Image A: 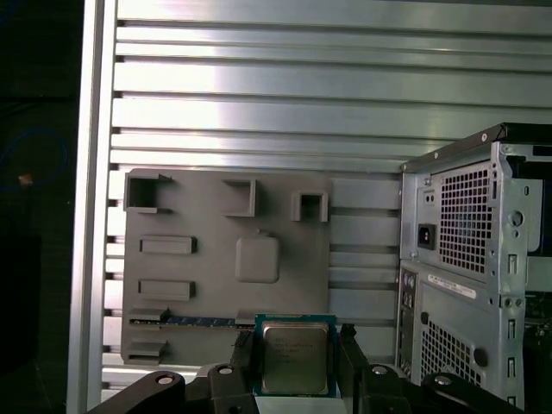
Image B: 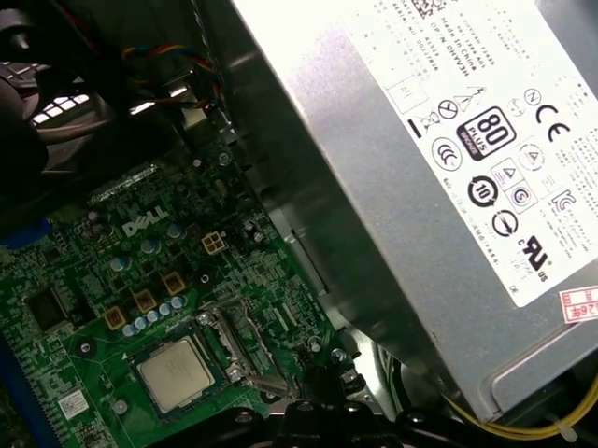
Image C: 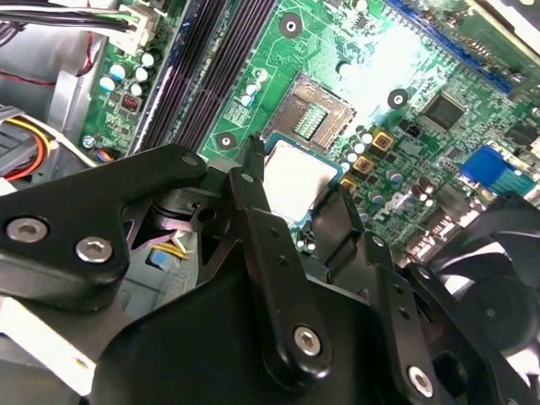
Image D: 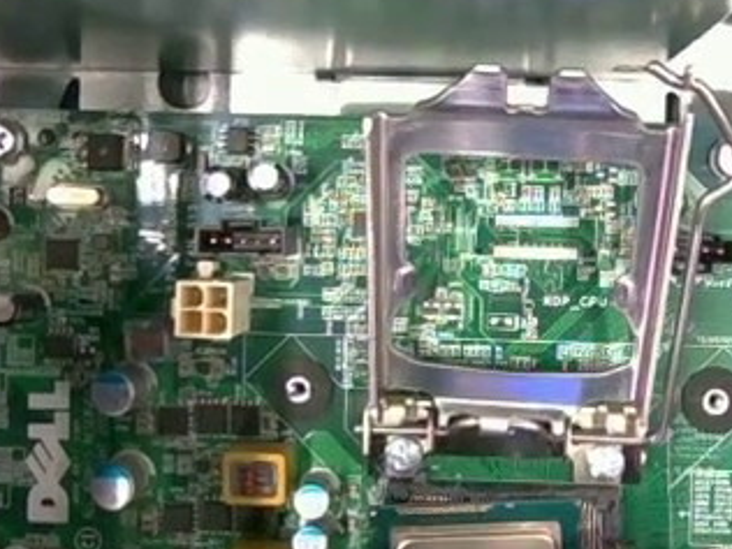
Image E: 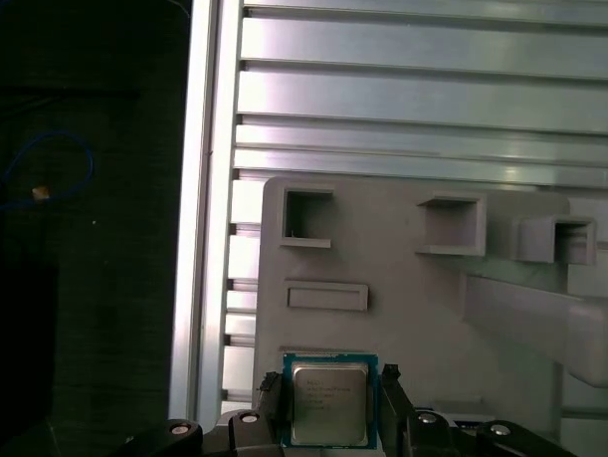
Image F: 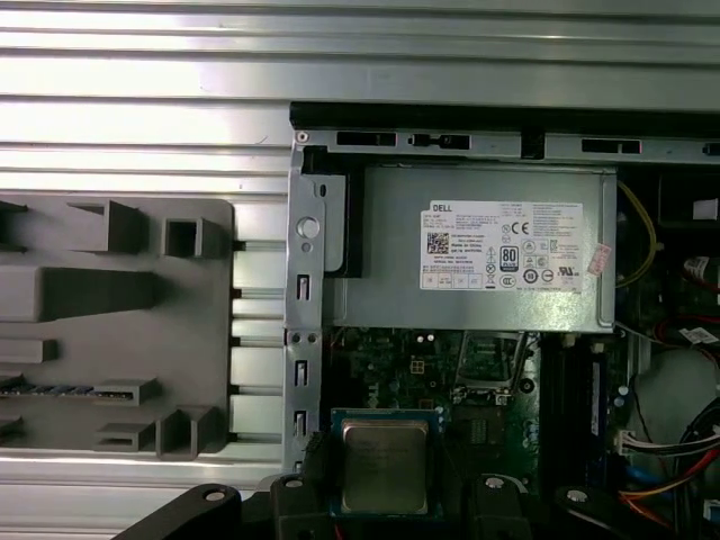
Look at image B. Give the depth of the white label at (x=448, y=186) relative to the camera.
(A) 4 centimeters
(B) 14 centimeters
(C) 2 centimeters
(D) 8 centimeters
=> D
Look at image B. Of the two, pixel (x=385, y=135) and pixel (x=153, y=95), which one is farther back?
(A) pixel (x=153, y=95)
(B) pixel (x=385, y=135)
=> A
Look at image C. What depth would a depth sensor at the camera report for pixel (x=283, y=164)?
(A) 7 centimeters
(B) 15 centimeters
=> B
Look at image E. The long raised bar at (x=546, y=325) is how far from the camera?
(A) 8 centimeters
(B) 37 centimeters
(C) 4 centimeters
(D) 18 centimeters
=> D
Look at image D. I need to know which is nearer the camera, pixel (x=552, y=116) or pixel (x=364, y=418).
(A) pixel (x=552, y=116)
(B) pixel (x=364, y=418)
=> A
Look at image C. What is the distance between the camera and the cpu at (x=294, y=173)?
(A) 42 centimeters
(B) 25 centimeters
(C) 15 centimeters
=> C
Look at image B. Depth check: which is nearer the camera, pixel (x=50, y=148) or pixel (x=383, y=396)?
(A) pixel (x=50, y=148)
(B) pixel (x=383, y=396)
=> A
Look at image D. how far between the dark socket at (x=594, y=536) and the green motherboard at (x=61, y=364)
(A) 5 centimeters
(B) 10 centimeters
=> B
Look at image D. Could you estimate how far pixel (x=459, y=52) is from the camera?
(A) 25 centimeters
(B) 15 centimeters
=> B
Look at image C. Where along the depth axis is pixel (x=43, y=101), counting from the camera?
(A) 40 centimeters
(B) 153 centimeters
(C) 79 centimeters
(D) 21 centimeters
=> D
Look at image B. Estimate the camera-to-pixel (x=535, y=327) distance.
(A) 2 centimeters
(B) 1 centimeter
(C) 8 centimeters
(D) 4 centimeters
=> C
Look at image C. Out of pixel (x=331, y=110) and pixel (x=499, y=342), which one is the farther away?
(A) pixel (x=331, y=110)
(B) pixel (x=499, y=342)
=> A
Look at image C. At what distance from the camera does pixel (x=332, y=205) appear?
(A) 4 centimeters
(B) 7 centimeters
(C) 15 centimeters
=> C
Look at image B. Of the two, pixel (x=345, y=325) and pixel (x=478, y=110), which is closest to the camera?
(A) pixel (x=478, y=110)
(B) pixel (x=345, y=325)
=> A
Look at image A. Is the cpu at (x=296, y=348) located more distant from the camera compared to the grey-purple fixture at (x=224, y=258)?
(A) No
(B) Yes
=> A
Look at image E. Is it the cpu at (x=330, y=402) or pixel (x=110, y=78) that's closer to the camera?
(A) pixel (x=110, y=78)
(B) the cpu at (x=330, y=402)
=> B
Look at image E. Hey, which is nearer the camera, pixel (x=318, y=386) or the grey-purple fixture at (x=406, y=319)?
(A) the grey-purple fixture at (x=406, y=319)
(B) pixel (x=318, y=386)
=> B
